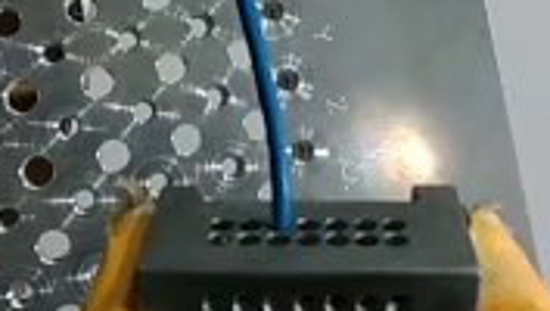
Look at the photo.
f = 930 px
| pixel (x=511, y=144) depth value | 10.6 in. |
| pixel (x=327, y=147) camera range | 10.2 in. |
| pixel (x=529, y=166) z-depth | 11.2 in. |
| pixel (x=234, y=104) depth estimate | 10.0 in. |
